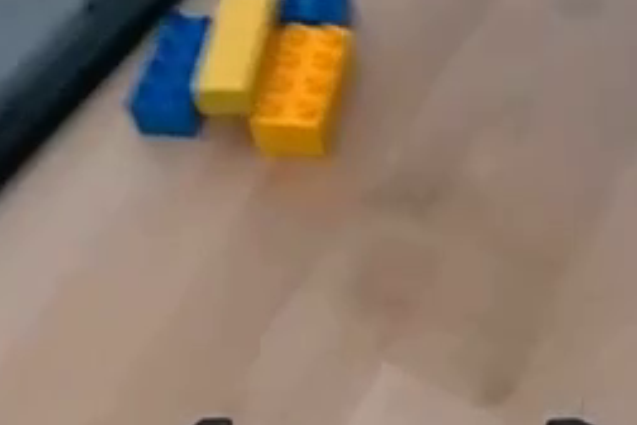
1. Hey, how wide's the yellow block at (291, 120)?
3.4cm, roughly.
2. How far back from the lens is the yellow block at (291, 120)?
I'd say 35.6cm.
